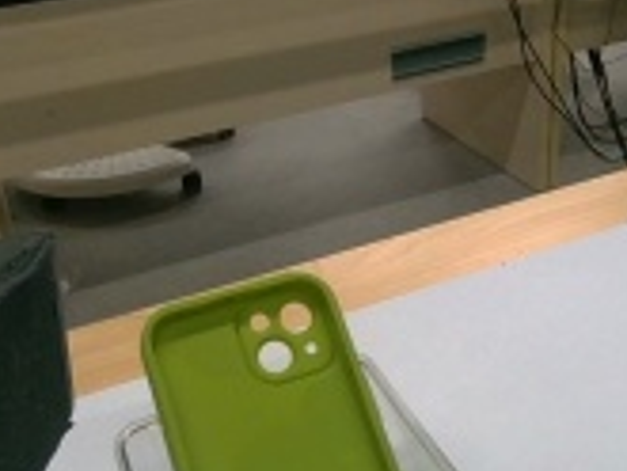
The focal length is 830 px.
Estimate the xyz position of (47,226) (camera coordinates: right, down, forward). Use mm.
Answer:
(-610, -23, 1945)

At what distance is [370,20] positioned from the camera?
1532mm

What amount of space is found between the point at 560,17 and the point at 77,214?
1177 millimetres

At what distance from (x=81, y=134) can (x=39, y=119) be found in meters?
0.074

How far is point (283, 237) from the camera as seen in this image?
5.908 feet

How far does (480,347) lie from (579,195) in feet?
0.747

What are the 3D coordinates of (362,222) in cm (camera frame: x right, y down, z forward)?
(11.3, -3.0, 183.2)

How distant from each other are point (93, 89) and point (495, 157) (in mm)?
1012

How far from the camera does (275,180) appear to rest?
80.18 inches

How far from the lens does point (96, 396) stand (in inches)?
17.14

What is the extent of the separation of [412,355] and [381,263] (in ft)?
0.409

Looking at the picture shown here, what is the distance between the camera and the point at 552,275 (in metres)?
0.489

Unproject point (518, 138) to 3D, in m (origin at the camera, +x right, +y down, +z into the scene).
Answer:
(0.478, -0.225, 1.883)

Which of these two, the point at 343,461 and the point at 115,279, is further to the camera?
the point at 115,279

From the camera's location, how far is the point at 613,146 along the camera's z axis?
1.853 metres

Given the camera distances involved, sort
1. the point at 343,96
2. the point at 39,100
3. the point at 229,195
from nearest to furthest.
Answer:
the point at 39,100 → the point at 343,96 → the point at 229,195

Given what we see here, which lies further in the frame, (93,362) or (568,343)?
(93,362)

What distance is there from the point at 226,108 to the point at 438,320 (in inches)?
43.85

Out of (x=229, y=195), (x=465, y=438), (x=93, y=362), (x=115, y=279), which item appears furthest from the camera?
(x=229, y=195)

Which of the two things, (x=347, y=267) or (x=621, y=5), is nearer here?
(x=347, y=267)

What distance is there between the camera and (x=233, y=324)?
0.320 metres

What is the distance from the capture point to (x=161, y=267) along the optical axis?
1747 millimetres

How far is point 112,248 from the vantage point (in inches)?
71.88
